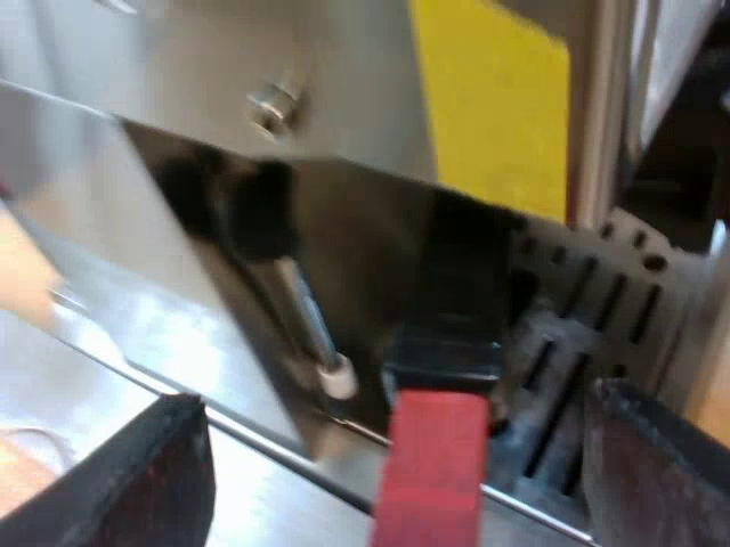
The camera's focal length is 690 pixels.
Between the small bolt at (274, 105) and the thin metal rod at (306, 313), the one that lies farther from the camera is the thin metal rod.
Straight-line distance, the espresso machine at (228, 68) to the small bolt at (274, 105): 12 millimeters.
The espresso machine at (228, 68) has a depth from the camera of 144 millimeters.
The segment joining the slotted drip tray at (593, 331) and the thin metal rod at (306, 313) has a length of 139 millimeters.
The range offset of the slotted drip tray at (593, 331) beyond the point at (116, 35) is 155 millimeters.
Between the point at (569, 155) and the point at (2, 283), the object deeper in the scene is the point at (2, 283).
